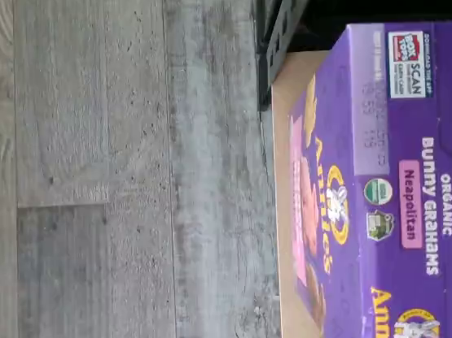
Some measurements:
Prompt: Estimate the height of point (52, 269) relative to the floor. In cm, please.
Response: 0.0

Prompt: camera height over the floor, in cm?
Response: 45.5

